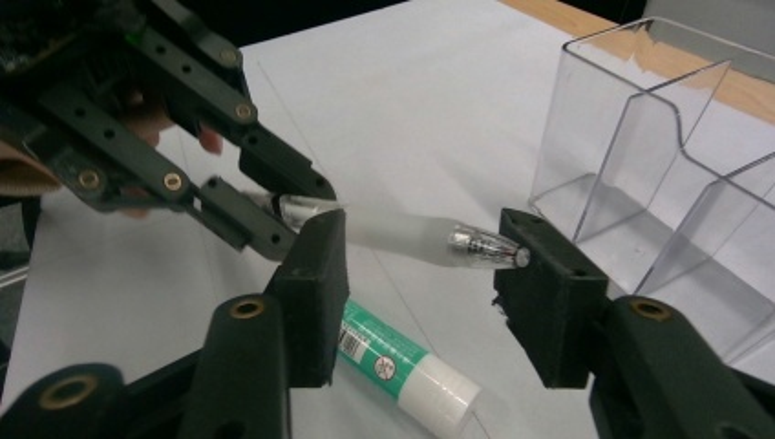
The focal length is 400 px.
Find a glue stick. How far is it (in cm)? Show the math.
Pixel: (432, 390)
Edges: (387, 391), (418, 346)
Apparent size = √((418 − 387)² + (391 − 346)²) = 55 px
Real size ≈ 2.2 cm
Distance from the camera = focal length × real size ÷ apparent size = 400 × 2.2 ÷ 55 = 16.0 cm
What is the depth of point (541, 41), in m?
0.41
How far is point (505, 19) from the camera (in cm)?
45.0
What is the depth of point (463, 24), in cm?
44.8
